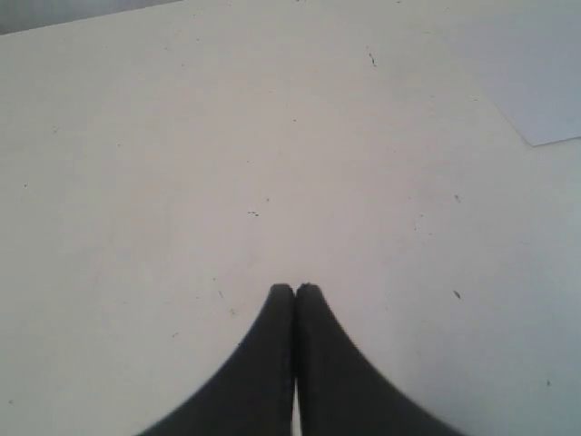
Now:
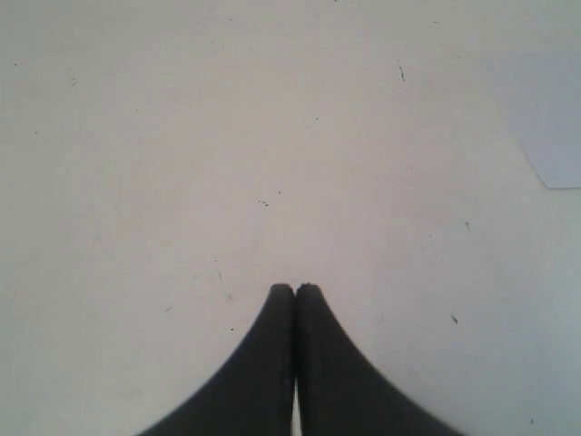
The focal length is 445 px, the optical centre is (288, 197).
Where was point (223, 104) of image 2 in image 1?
[202, 123]
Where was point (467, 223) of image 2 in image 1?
[456, 197]
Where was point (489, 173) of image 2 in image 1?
[472, 142]
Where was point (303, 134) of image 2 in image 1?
[283, 138]
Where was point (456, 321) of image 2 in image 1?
[457, 295]
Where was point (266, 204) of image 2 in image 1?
[255, 214]
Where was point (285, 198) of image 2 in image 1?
[273, 204]
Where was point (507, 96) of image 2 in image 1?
[480, 62]
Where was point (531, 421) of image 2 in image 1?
[546, 384]
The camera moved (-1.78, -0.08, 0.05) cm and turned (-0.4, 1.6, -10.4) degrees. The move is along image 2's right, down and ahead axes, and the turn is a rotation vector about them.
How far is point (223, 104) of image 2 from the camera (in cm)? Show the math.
In image 1: (202, 123)
Lens distortion: small
Without the rotation = (202, 123) rotated by (0.4, -1.6, 10.4) degrees = (204, 104)
Disparity in x = 204 - 223 = -19 px
Pixels from centre = 204 - 288 = -84 px
Depth = (focal length × move right - pixels from centre × move ahead) / disparity = (445 × (-1.78) - (-84) × 0.05) / (-19) = (-792.1 - (-4.2)) / (-19) = -787.9 / (-19) = 41.5 cm
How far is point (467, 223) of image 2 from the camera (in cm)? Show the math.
In image 1: (456, 197)
Lens distortion: small
Without the rotation = (456, 197) rotated by (0.4, -1.6, 10.4) degrees = (440, 223)
Disparity in x = 440 - 467 = -27 px
Pixels from centre = 440 - 288 = 152 px
Depth = (focal length × move right - pixels from centre × move ahead) / disparity = (445 × (-1.78) - 152 × 0.05) / (-27) = (-792.1 - 7.6) / (-27) = -799.7 / (-27) = 29.6 cm
